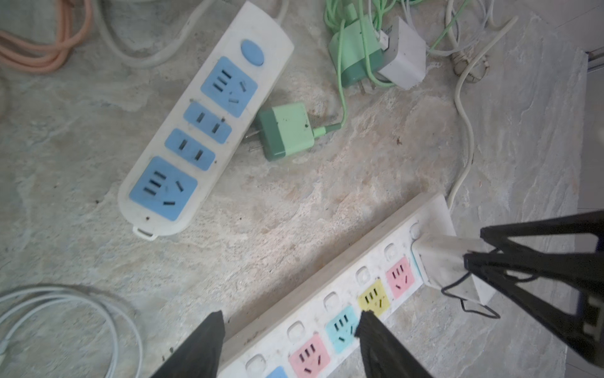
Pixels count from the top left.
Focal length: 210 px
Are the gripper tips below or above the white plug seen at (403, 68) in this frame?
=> below
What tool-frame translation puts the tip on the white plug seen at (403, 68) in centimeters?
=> right by 11.9 centimetres; up by 10.1 centimetres; forward by 19.9 centimetres
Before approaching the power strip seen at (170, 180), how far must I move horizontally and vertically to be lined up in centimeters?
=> left by 8.9 centimetres; up by 2.9 centimetres
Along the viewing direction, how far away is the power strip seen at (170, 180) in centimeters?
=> around 15.3 centimetres
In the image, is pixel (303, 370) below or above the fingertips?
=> below
